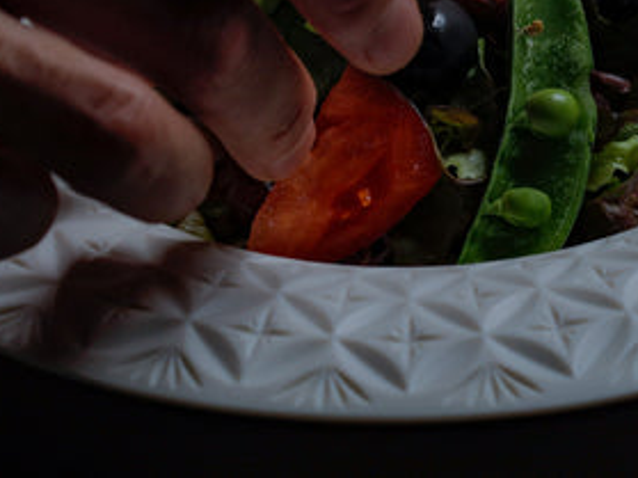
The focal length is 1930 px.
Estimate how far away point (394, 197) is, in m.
0.412
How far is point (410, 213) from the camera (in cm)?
42.4
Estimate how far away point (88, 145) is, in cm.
33.6
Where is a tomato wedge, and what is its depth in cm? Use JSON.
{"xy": [351, 174], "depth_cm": 41.0}
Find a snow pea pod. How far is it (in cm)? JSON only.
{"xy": [540, 124], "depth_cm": 41.7}
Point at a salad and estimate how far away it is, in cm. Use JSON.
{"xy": [490, 53], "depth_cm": 45.8}
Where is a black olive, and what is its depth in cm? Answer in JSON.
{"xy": [440, 49], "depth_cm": 43.2}
